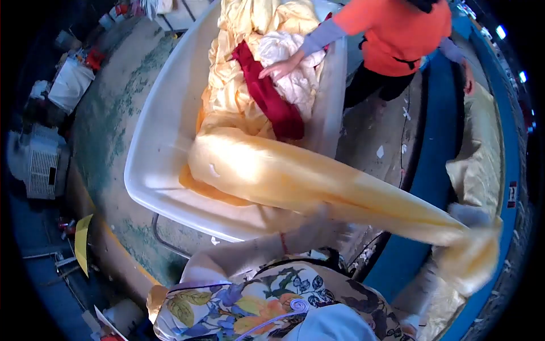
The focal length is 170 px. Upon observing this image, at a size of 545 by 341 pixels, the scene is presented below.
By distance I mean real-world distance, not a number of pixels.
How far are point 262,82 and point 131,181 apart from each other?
708 millimetres

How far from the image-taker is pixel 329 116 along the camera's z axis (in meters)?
0.529

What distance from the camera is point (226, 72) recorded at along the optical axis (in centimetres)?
79.8

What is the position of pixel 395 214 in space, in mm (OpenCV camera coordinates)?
(189, 73, 215)

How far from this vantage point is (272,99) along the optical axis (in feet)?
2.252

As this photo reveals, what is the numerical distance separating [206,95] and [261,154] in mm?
699

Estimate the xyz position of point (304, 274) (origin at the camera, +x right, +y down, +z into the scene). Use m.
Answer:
(0.047, 0.167, 0.231)

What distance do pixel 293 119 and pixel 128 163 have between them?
0.715m

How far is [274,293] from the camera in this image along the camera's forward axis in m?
0.200

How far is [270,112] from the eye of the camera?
670mm

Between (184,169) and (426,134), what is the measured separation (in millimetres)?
1895

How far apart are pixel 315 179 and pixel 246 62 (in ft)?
2.585

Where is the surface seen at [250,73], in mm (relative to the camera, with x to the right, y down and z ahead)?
(-117, -468, 780)

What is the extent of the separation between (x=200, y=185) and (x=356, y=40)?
1.153 m

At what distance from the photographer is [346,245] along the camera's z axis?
49.89 inches

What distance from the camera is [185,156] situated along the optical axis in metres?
0.850

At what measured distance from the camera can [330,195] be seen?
11.91 inches

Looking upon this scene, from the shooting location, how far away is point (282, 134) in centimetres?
68.9
